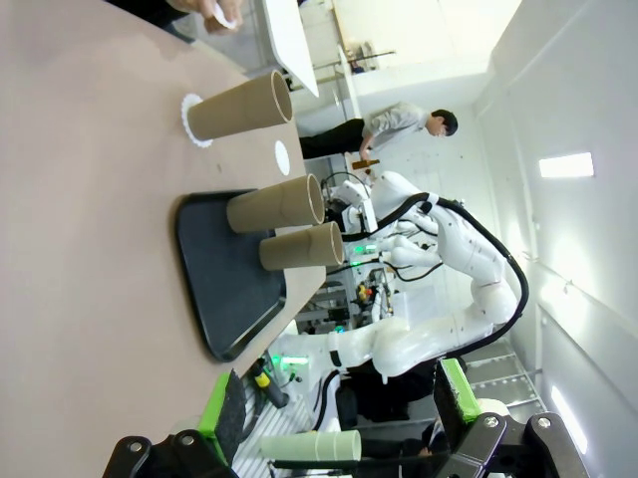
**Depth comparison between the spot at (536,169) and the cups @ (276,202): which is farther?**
The spot at (536,169)

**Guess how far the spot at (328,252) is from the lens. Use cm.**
67.4 cm

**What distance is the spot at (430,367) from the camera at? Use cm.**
263.0 cm

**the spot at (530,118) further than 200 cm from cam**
Yes

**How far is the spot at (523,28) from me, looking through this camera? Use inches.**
108.4 in

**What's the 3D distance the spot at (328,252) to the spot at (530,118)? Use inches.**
142.6 in

